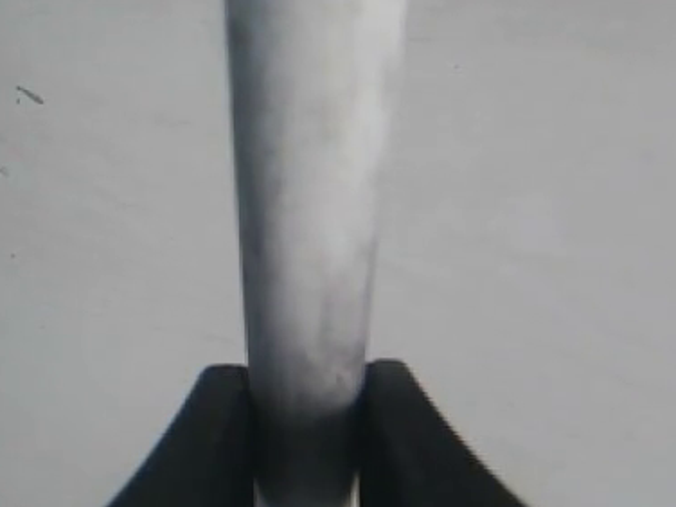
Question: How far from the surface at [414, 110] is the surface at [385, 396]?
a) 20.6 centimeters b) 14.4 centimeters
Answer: a)

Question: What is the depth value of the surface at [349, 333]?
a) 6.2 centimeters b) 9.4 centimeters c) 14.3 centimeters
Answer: b)

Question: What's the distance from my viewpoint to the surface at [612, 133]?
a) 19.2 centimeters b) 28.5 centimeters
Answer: b)

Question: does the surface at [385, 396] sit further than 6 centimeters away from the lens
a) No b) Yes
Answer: b)

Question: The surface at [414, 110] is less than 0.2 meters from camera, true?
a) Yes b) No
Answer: b)

